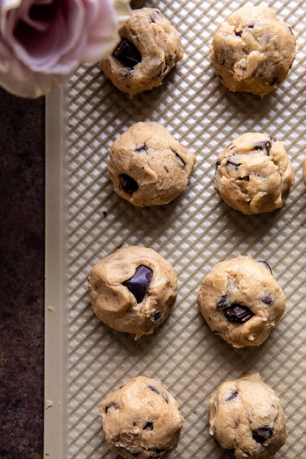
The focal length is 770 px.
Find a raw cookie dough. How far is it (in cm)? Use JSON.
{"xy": [241, 301], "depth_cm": 38.6}
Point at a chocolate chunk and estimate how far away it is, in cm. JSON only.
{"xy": [139, 282], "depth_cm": 38.8}
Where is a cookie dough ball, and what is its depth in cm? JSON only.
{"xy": [133, 290], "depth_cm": 38.7}
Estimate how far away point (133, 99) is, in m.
0.41
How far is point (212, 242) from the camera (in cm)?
40.7
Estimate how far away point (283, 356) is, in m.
0.40
